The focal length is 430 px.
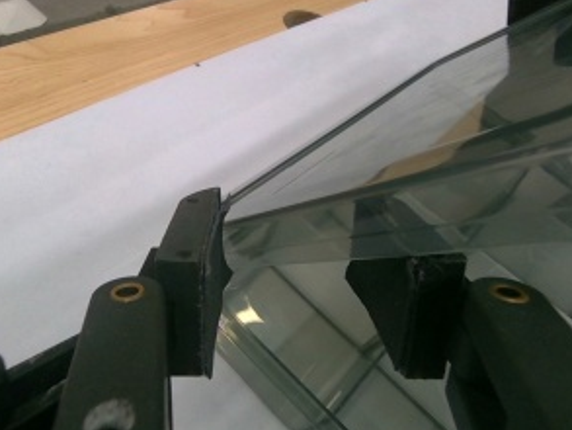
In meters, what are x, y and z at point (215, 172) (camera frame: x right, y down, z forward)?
(-0.038, -0.022, 0.224)

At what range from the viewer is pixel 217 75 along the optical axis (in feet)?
0.895

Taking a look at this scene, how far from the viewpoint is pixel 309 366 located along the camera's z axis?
17.4 cm

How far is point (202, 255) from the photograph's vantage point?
8.0 cm

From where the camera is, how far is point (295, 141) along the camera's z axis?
0.832 feet

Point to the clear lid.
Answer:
(436, 139)

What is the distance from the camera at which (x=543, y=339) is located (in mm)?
64

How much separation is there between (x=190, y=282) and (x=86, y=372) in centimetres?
2.7

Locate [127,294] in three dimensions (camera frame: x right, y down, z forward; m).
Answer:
(-0.028, 0.014, 0.072)

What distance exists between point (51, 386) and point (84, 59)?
10.86 inches

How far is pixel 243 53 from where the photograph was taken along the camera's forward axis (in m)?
0.293

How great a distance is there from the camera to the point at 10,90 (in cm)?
24.7

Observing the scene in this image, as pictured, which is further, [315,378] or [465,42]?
[465,42]

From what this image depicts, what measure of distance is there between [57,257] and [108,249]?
0.83 inches

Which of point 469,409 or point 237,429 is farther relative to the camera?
point 237,429

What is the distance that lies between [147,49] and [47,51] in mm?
68

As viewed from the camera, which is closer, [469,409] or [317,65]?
[469,409]

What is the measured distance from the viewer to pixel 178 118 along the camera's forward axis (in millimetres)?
241
